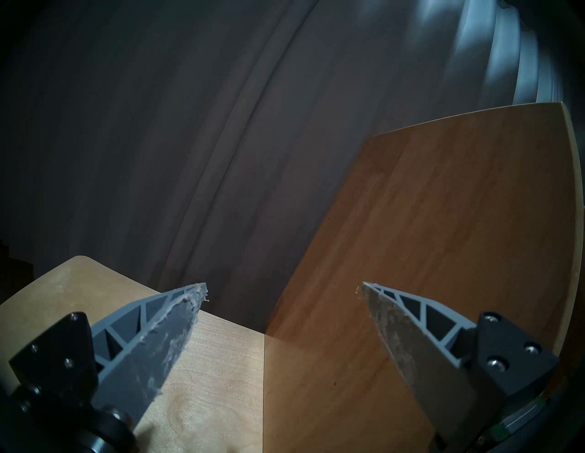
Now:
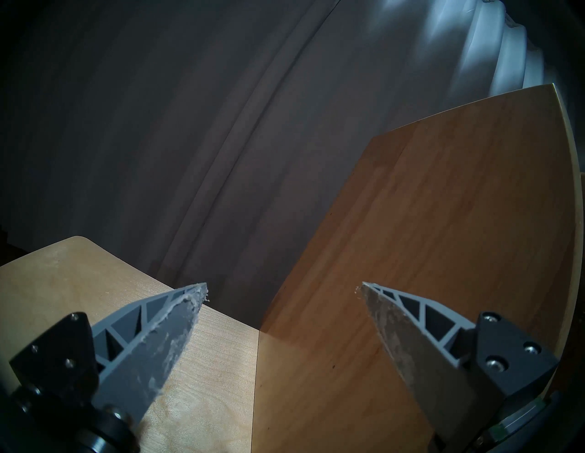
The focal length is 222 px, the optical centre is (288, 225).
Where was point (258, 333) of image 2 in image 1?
[264, 337]
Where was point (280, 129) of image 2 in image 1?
[274, 124]
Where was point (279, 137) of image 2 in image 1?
[273, 132]
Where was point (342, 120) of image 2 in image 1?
[336, 111]
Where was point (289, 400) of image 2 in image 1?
[296, 409]
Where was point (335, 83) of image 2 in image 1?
[327, 73]
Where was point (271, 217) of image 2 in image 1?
[270, 214]
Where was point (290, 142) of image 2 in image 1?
[284, 137]
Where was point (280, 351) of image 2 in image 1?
[285, 359]
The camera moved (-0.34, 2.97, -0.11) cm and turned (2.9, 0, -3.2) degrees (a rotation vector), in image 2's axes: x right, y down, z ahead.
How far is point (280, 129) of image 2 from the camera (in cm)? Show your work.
Same point in image 1: (274, 124)
Lens distortion: small
Without the rotation = (274, 124) rotated by (-2.9, 0, 3.2) degrees = (280, 137)
Parallax in y = 137 − 129 = 8 px, too small to triangulate
Depth ≈ 87.5 cm
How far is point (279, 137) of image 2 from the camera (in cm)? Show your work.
Same point in image 1: (273, 132)
Lens distortion: small
Without the rotation = (273, 132) rotated by (-2.9, 0, 3.2) degrees = (278, 144)
Parallax in y = 144 − 137 = 7 px, too small to triangulate
Depth ≈ 88.0 cm
